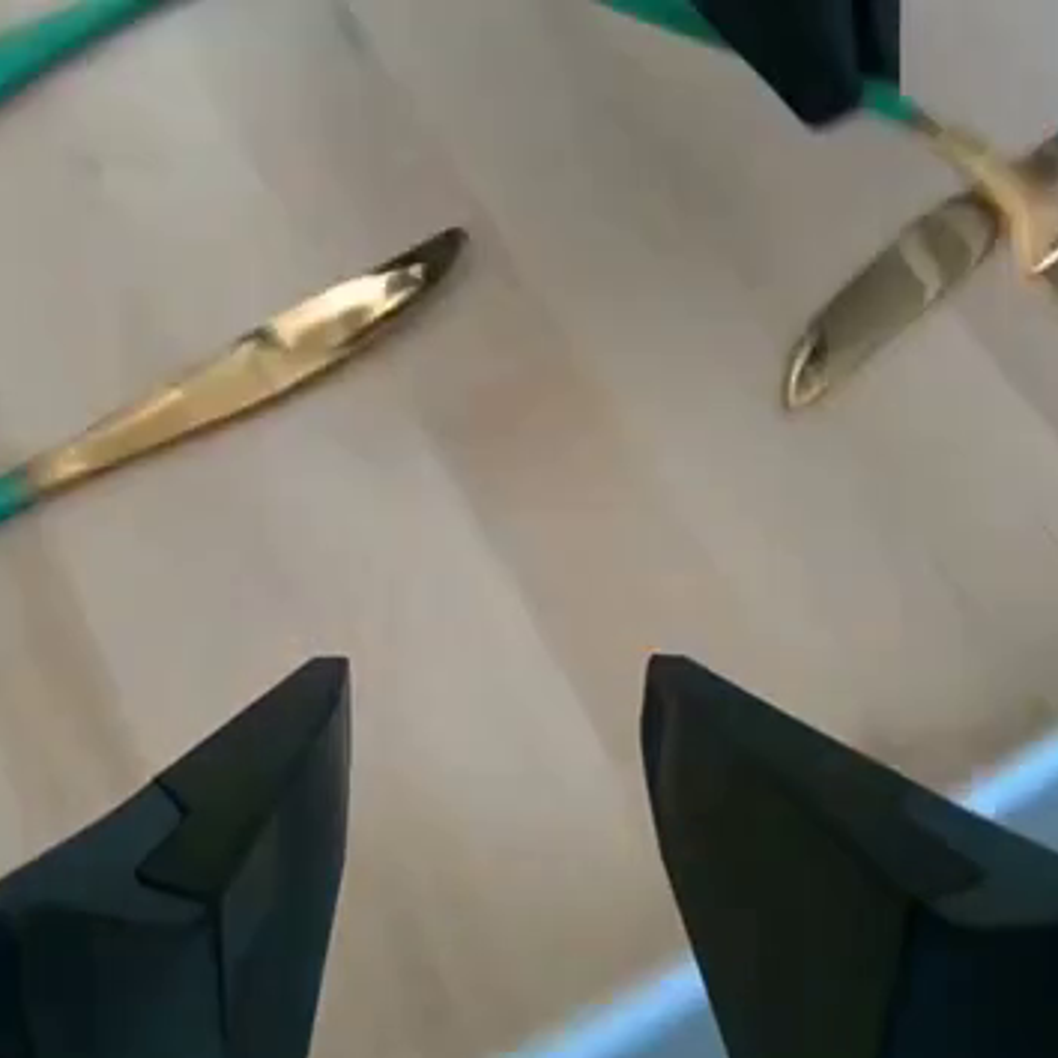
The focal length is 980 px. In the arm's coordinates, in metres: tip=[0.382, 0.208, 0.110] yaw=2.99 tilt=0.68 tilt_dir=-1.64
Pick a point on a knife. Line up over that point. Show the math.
Knife: at (40, 470)
Going straight down, the gripper lands at: (503, 781)
Offset right in the picture: about -0.111 m
Offset up in the picture: about 0.074 m
Picture right, in the arm's axes = (cos(yaw), sin(yaw)) = (cos(2.99), sin(2.99)) = (-0.989, 0.151)
Picture up, in the arm's axes = (-sin(yaw), cos(yaw)) = (-0.151, -0.989)
Move = offset right * picture right + offset up * picture up = -0.111 * (-0.989, 0.151) + 0.074 * (-0.151, -0.989) = (0.099, -0.090) m
Target = tip + move = (0.382, 0.208) + (0.099, -0.090) = (0.481, 0.118) m
Length of the move = sqrt(0.099^2 + (-0.090)^2) = 0.134 m
Lined up to begin with (within 0.02 m)? 0.134 >= 0.02, so no
